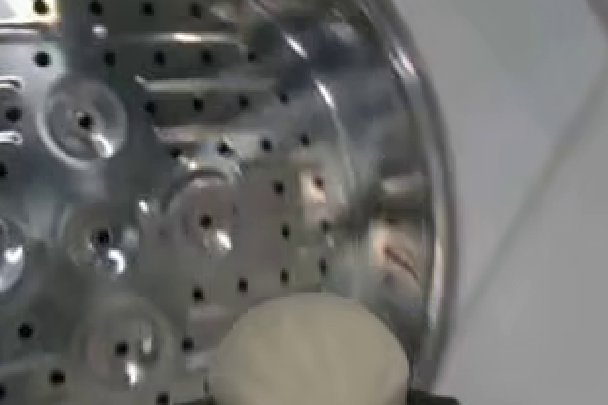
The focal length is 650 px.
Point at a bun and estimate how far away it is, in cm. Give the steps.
Pixel: (305, 384)
Edge pixels: (210, 382), (407, 382)
Size in pixels = 407 - 210 = 197 px
True size: about 7.1 cm
Distance = focal length * true size / size in pixels = 650 * 7.1 / 197 = 23.4 cm
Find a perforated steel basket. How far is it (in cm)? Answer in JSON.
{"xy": [28, 224], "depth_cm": 27.8}
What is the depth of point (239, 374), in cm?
23.2
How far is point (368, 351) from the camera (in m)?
0.232
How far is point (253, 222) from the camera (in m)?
0.324
